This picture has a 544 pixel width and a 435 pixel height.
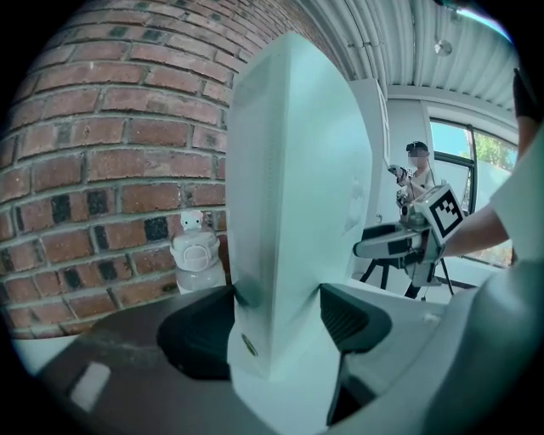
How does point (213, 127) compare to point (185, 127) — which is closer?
point (185, 127)

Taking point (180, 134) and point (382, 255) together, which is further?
point (180, 134)

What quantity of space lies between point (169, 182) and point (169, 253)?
134 mm

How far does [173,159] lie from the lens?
0.586 ft

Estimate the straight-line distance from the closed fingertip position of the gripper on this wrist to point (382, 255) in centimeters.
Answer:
13.9

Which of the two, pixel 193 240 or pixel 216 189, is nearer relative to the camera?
pixel 193 240

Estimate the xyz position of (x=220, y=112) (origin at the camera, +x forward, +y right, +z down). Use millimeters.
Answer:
(215, -121, -235)

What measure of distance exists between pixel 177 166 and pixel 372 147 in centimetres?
95.6

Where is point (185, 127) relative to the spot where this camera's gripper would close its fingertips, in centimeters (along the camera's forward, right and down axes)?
(6.6, -17.7, -22.9)

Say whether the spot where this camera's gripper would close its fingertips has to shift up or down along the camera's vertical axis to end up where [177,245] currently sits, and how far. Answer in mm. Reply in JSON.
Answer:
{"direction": "up", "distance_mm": 21}

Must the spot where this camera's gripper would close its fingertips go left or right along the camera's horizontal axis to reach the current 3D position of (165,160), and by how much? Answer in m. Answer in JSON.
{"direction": "left", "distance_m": 0.201}

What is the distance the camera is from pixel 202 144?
211 mm

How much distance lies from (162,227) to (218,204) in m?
0.123

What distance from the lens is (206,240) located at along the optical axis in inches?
6.35

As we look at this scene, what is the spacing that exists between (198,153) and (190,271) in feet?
0.699

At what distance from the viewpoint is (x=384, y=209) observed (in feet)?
4.752

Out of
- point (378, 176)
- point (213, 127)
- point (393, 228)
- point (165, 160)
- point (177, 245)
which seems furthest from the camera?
point (378, 176)

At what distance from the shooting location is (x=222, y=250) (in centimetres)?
29.1

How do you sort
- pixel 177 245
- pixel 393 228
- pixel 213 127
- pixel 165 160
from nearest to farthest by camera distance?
1. pixel 177 245
2. pixel 165 160
3. pixel 393 228
4. pixel 213 127

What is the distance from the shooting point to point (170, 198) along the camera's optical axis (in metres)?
0.189

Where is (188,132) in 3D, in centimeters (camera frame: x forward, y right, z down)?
(18.3, -16.5, -16.7)

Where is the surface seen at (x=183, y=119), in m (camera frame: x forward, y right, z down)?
(0.168, -0.172, -0.188)

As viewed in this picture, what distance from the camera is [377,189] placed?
64.6 centimetres

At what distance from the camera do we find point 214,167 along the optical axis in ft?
0.794

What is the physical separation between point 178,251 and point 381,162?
97.2cm

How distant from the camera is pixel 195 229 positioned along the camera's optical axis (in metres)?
0.158

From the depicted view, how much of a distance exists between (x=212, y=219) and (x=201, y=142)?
6.40 inches
